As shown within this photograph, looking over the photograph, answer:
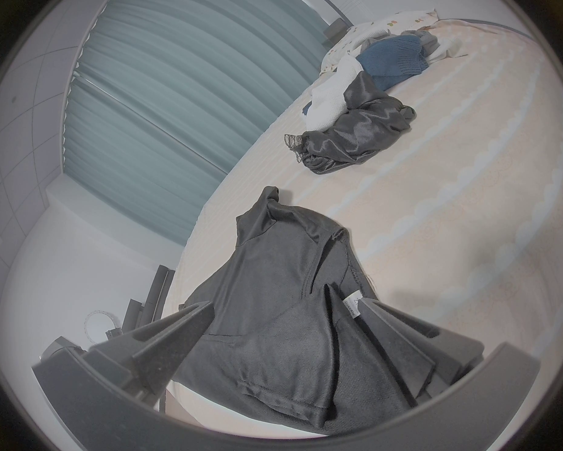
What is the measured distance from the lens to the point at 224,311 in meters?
0.276

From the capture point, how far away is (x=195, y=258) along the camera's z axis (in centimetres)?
68.0

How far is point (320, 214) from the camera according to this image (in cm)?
21.7

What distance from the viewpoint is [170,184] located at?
1.605 meters

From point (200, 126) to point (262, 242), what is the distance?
1508 mm

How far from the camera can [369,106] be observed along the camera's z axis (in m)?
0.175

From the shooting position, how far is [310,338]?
13.6 cm

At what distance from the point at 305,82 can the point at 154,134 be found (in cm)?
150.8

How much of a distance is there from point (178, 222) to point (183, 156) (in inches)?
41.19

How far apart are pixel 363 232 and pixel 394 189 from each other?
2.40 inches

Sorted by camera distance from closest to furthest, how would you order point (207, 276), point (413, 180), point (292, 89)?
point (413, 180), point (207, 276), point (292, 89)

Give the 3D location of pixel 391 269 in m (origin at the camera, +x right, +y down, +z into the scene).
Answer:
(0.098, 0.040, 0.122)

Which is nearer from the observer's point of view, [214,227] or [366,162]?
[366,162]

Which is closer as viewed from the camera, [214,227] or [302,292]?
[302,292]

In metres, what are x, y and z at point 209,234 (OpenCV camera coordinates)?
(-0.325, 0.042, 0.678)

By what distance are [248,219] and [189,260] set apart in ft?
2.128

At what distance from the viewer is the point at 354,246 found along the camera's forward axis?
16.1 centimetres

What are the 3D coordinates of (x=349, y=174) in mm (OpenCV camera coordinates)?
(101, -76, 218)

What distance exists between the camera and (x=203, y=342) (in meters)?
0.279

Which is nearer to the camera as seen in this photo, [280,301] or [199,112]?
[280,301]

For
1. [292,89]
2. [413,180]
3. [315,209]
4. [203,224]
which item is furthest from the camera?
[292,89]

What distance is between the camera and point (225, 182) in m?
1.135

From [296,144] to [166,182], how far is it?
6.326 ft
